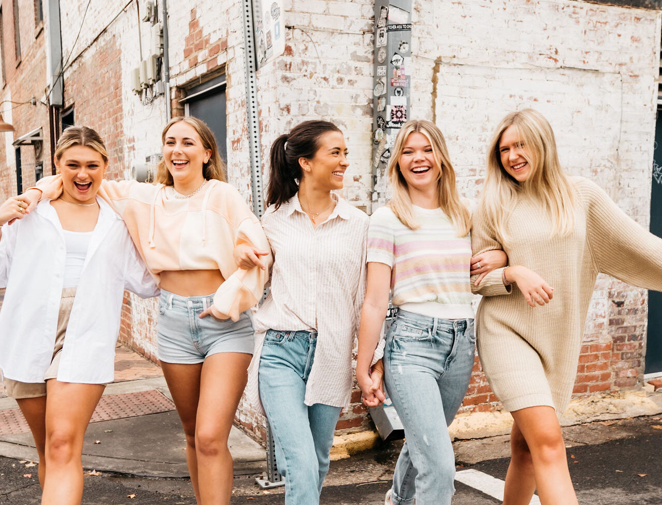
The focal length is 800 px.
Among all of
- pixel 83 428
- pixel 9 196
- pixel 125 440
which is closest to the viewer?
pixel 83 428

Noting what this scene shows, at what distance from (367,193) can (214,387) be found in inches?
93.6

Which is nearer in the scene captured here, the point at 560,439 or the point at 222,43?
the point at 560,439

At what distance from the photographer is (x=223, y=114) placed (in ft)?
20.3

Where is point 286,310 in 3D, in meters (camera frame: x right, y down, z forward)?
(-0.18, 0.23, 3.16)

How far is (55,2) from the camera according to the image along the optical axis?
12157 millimetres

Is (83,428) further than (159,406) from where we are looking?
No

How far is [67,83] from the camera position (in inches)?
467

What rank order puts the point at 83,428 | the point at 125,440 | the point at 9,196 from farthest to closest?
1. the point at 9,196
2. the point at 125,440
3. the point at 83,428

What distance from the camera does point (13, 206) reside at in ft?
9.99

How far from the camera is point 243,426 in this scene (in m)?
5.65

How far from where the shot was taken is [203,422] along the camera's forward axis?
3134mm

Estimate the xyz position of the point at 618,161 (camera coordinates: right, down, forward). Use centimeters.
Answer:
(219, -69, 626)

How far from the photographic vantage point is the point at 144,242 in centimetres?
329

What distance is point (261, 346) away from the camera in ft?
10.5

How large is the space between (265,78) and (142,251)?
2098 millimetres

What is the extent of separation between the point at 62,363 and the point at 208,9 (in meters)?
3.76

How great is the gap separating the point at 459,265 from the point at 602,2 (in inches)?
152

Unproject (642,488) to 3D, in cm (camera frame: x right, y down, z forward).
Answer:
(185, 140, 475)

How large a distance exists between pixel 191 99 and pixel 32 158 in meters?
10.5

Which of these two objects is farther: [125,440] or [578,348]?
[125,440]

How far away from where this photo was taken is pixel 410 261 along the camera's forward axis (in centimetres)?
316

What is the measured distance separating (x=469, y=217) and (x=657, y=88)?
3865 millimetres
